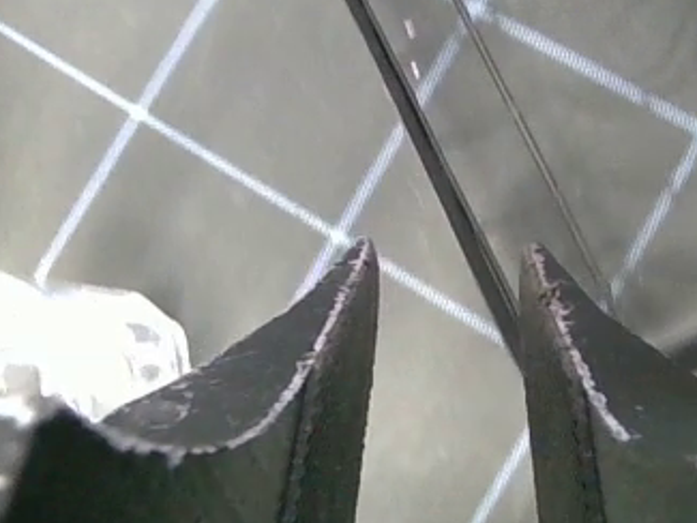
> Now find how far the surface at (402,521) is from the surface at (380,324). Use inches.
2.9 inches
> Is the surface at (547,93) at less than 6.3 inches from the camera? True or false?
false
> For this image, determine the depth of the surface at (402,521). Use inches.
13.1 inches
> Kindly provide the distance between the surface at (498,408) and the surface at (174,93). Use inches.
7.4 inches
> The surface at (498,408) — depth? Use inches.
12.7 inches
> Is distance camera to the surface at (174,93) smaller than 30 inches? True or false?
true
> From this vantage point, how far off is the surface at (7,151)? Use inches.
15.2 inches
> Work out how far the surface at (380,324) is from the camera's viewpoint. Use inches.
13.2 inches
